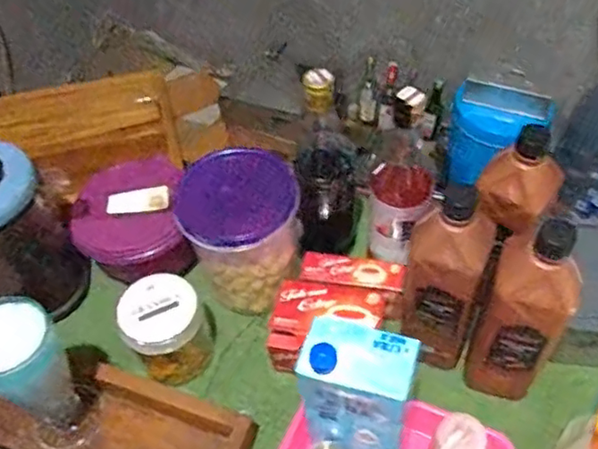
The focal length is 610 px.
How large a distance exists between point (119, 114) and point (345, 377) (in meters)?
0.728

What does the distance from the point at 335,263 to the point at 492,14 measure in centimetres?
124.3

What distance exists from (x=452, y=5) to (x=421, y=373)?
1311 millimetres

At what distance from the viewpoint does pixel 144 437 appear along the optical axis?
665mm

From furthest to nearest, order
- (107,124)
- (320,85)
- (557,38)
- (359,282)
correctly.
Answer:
(557,38), (107,124), (359,282), (320,85)

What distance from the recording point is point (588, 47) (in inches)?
61.17

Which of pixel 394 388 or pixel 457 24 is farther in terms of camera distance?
pixel 457 24

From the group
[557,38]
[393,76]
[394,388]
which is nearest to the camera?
[394,388]

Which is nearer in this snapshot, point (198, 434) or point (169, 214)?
point (198, 434)

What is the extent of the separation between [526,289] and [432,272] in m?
0.085

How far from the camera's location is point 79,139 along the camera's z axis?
3.394 feet

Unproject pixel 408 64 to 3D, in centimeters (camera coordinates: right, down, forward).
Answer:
(32.8, -48.0, 182.5)

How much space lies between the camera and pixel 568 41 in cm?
157.8

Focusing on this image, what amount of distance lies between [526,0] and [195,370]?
54.32 inches

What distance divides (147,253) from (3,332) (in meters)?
0.199

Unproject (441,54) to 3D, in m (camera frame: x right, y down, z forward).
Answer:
(0.423, -0.506, 1.798)

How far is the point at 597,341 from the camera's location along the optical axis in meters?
0.654

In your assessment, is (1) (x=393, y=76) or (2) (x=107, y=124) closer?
(2) (x=107, y=124)

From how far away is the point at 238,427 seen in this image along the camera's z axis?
2.077 feet

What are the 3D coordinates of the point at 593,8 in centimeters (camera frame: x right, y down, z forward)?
(74.9, -54.9, 152.0)

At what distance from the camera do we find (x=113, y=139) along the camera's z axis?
1.027 m

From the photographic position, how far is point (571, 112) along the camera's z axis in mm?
1650

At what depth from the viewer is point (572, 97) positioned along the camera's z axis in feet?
5.372
